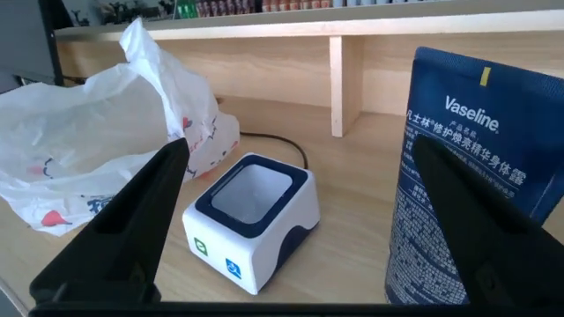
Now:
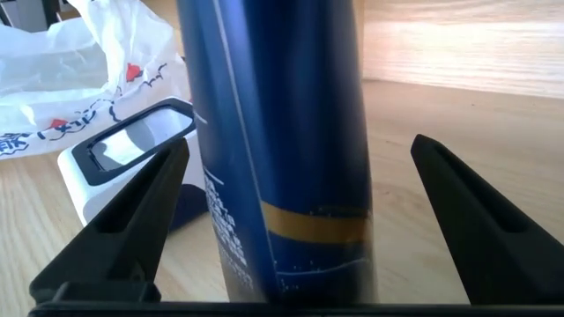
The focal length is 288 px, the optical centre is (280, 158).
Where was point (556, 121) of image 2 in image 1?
hidden
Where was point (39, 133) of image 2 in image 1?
hidden
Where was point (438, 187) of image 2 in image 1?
on the gripper
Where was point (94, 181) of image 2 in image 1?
[250, 234]
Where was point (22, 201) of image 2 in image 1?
hidden
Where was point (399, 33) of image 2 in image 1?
[391, 79]
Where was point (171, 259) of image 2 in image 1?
[296, 279]
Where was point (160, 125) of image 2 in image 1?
[266, 182]
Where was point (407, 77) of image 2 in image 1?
[398, 111]
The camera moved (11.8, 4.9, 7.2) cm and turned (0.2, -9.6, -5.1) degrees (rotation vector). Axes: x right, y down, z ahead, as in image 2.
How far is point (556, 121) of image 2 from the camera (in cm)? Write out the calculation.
In image 1: hidden, so can't triangulate
Depth ≈ 24.2 cm
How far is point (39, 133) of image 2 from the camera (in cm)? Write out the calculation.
In image 1: hidden, so can't triangulate
Depth ≈ 26.8 cm
